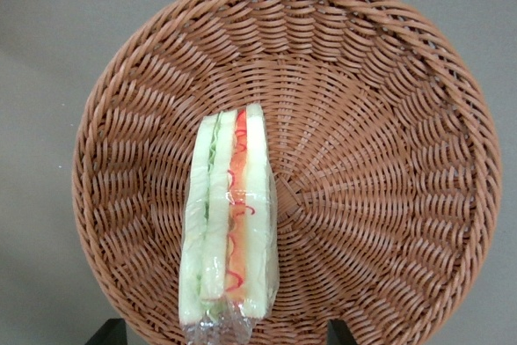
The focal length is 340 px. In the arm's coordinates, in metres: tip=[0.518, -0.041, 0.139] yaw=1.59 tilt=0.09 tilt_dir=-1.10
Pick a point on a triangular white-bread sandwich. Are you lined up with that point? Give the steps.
Triangular white-bread sandwich: at (229, 251)
Spot straight below the gripper: (233, 312)
Error right in the picture ≈ -0.002 m
Error up in the picture ≈ 0.028 m
Picture right, in the arm's axes = (cos(yaw), sin(yaw)) = (cos(1.59), sin(1.59)) = (-0.019, 1.000)
Picture up, in the arm's axes = (-sin(yaw), cos(yaw)) = (-1.000, -0.019)
Move = error right × picture right + error up × picture up = -0.002 × (-0.019, 1.000) + 0.028 × (-1.000, -0.019) = (-0.028, -0.003) m
New position = tip + move = (0.518, -0.041) + (-0.028, -0.003) = (0.490, -0.044) m
Distance to move = √((-0.028)² + (-0.003)²) = 0.028 m
Lined up (within 0.02 m)? 0.028 ≥ 0.02, so no
